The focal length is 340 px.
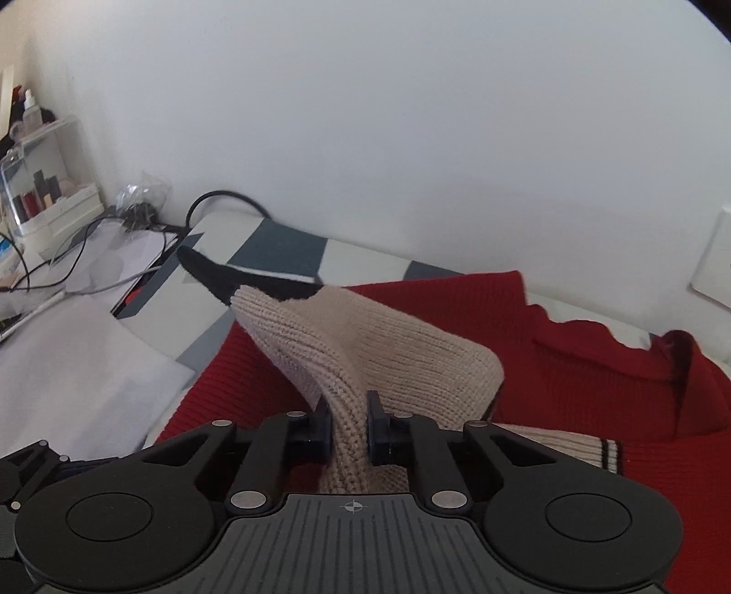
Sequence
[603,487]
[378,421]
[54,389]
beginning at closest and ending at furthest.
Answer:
[603,487]
[378,421]
[54,389]

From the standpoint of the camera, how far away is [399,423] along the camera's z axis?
0.317 ft

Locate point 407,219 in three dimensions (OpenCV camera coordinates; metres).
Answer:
(0.059, -0.096, 0.317)

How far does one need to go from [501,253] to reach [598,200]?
0.108 meters

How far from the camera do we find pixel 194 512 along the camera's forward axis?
5.1 centimetres

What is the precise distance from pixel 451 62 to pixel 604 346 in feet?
0.837

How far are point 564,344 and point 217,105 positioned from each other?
0.413 metres

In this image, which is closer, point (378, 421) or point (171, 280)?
point (378, 421)

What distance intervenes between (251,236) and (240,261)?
0.042 metres

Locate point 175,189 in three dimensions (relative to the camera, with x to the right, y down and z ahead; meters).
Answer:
(-0.243, -0.184, 0.422)

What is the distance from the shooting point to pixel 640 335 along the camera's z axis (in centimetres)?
24.2

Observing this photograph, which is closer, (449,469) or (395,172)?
(449,469)

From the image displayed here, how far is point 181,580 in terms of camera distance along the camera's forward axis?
3.5 cm

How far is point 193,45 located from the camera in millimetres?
259

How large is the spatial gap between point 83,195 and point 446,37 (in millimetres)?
601

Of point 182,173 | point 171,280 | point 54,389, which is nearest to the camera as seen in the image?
point 54,389

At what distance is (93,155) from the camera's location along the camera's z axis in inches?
17.66

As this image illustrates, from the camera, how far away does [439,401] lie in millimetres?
142

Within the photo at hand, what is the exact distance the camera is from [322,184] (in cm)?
33.2

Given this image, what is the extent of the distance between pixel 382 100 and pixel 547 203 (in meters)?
0.164

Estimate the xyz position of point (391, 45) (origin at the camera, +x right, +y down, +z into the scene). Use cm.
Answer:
(3.7, -21.8, 20.8)

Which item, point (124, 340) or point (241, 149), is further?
point (241, 149)

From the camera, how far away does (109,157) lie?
43.5 cm
